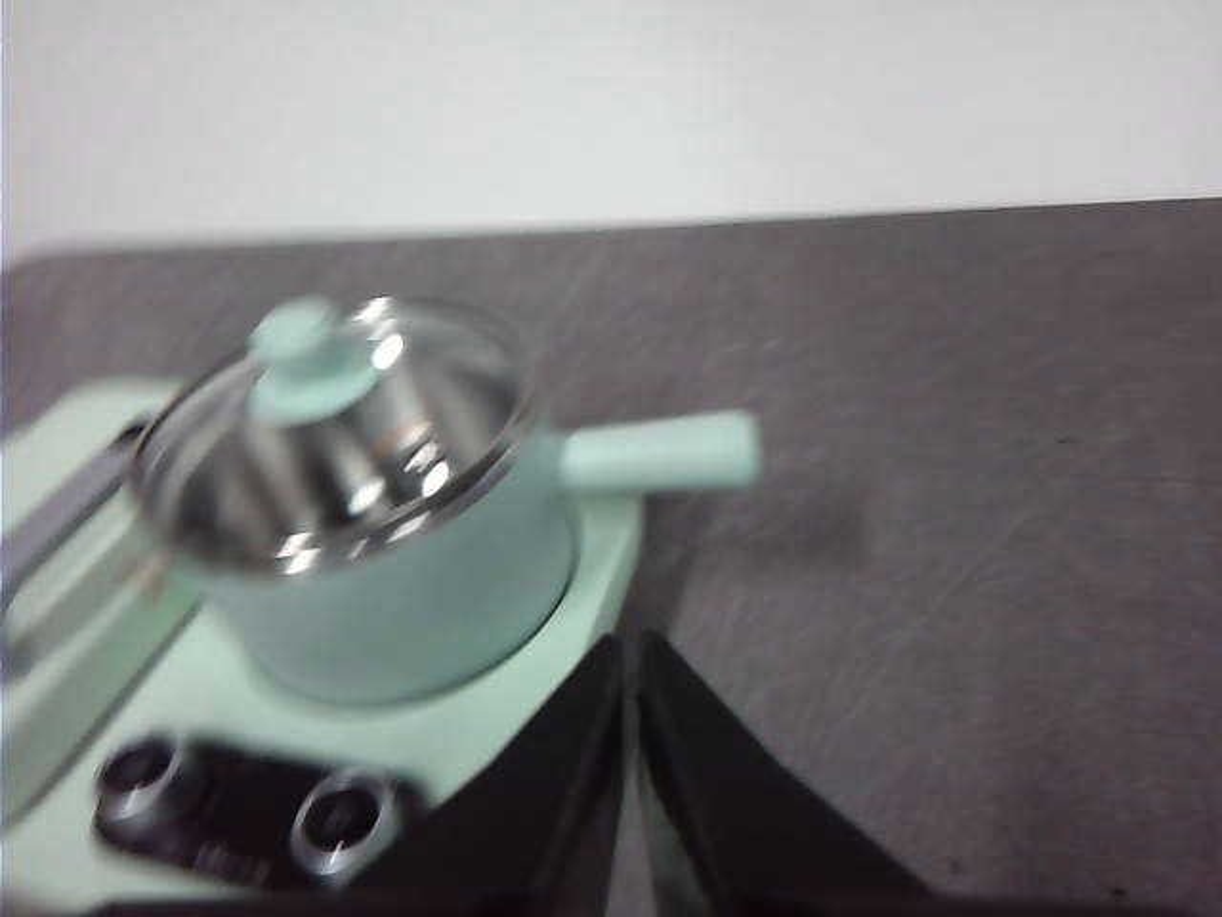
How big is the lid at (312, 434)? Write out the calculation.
Physical size ~ 15.0 cm
Edges: (143, 511), (513, 343)
Apparent size = sqrt((513 - 143)**2 + (511 - 343)**2) = 406 px
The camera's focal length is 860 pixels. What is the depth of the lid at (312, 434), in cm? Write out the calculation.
Depth = focal length * physical size / apparent size = 860 * 15.0 / 406 = 31.8 cm
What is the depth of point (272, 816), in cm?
30.4
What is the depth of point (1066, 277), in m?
0.590
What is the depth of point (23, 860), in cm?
30.5
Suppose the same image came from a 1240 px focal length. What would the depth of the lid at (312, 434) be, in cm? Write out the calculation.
Depth = focal length * physical size / apparent size = 1240 * 15.0 / 406 = 45.8 cm
